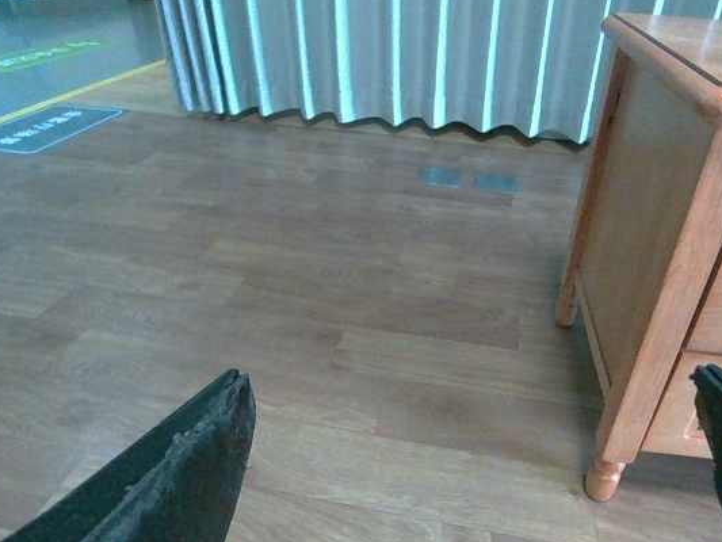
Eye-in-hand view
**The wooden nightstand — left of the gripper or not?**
No.

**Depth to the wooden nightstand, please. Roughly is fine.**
461 millimetres.

